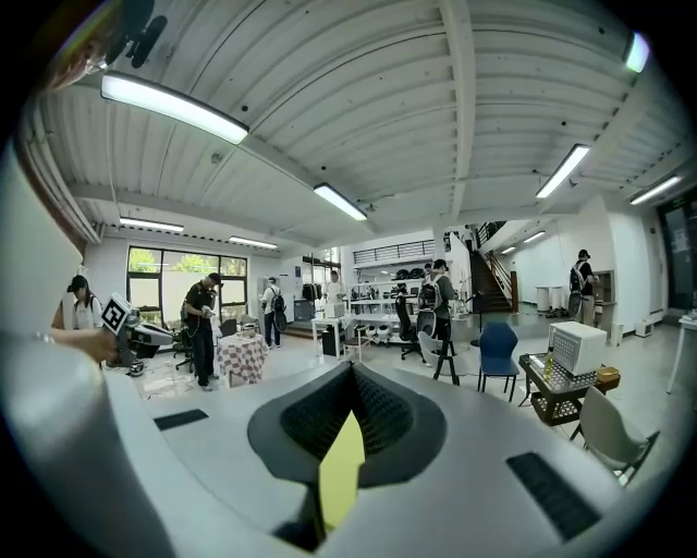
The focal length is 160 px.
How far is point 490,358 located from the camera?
179.9 cm

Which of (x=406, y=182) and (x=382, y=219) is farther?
(x=382, y=219)

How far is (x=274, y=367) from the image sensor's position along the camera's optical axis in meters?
3.51

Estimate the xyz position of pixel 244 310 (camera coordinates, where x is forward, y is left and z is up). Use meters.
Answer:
(6.528, 4.594, -1.237)

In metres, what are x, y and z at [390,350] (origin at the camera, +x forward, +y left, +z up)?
(4.097, -1.062, -1.789)

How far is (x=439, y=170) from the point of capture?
246.7 centimetres

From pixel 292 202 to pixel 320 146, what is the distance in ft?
5.62

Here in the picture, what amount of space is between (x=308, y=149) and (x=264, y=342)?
123.76 inches

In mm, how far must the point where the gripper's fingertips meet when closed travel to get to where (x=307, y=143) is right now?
2715

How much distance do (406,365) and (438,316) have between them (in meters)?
1.29

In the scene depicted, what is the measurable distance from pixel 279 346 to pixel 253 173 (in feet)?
16.10

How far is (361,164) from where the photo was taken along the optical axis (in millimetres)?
2394

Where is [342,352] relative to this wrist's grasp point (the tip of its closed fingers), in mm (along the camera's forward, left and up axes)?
(4022, 178, -1786)

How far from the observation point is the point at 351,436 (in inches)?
22.12

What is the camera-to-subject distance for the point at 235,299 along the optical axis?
20.514 ft

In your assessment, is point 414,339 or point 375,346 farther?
point 375,346

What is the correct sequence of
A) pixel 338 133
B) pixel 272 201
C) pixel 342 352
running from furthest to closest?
pixel 342 352 → pixel 272 201 → pixel 338 133

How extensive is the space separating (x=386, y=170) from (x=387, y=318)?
143.68 inches

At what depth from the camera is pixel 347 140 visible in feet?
6.18

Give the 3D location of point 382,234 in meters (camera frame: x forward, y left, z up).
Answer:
(5.261, -1.082, 1.530)

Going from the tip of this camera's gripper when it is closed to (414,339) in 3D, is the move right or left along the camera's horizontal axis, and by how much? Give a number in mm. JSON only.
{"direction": "right", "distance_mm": 1495}

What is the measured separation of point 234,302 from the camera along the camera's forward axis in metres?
6.21

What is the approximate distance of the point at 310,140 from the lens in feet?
5.99

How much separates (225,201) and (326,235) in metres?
3.48

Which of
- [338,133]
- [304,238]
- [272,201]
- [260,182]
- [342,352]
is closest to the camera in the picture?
[338,133]

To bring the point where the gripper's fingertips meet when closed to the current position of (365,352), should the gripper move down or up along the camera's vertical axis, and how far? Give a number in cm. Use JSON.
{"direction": "down", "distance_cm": 179.0}
